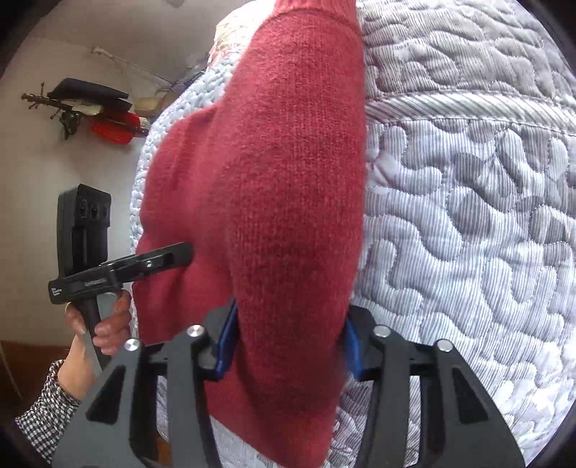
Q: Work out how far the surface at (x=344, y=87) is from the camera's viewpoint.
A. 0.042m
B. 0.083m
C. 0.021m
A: B
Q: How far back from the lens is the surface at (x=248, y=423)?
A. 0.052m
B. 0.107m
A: B
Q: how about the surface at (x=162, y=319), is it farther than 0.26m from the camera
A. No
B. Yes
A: A
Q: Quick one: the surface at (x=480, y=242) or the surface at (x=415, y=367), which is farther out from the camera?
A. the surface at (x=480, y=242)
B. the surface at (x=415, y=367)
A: A
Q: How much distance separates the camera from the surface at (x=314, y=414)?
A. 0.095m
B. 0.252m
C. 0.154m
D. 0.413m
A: A
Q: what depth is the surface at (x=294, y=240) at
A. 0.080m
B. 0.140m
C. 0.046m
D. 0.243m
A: A
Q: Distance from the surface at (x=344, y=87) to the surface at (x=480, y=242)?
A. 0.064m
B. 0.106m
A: B
